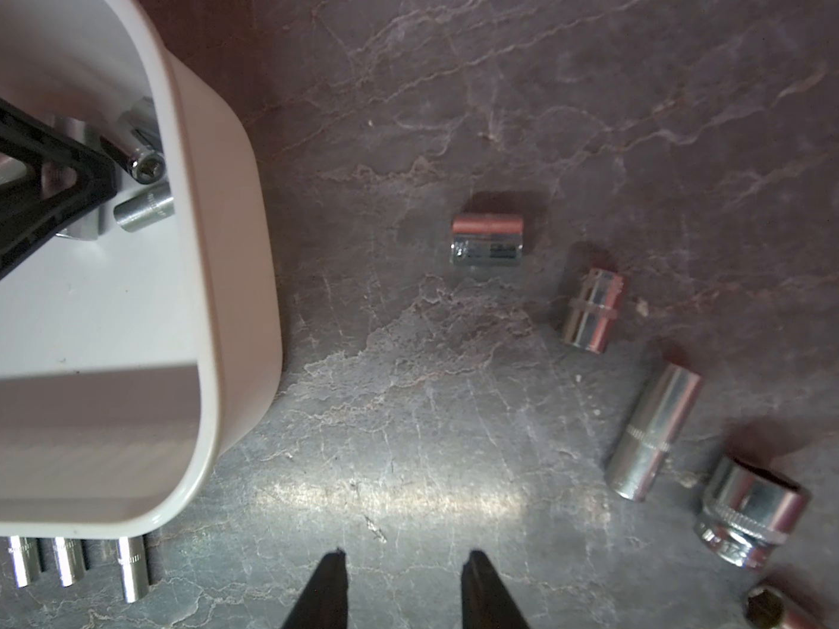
[request] Operator check: the short socket seen at <756, 503> left or right of TCP?
[reply] Right.
[request] So is the thin socket seen at <661, 412> left of the fingers, or right of them?
[reply] Right.
[request] Find the distance between the short socket seen at <756, 503> and the camera.
[reply] 0.129 meters.
[request] vertical gripper-frame offset to the thin socket seen at <661, 412>?
[reply] 0.008 meters up.
